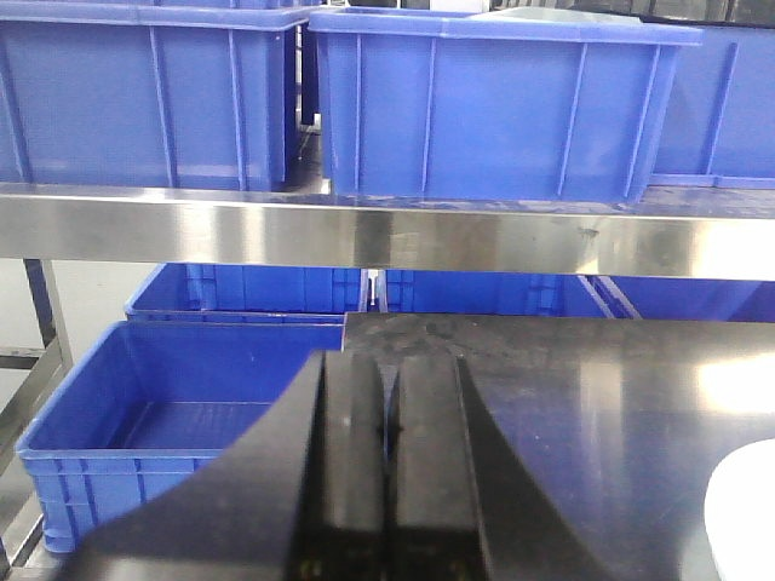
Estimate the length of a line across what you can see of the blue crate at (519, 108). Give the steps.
Real size ≈ 32.1 cm
Endpoints: (321, 99), (662, 115)
Apparent size = sqrt((662 - 321)^2 + (115 - 99)^2) = 341 px
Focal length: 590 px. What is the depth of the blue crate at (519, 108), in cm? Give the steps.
Distance = focal length * real size / apparent size = 590 * 32.1 / 341 = 55.5 cm
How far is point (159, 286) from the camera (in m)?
1.18
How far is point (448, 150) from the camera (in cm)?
56.9
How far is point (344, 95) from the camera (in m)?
0.55
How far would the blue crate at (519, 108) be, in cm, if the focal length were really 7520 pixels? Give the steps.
Distance = focal length * real size / apparent size = 7520 * 32.1 / 341 = 707.9 cm
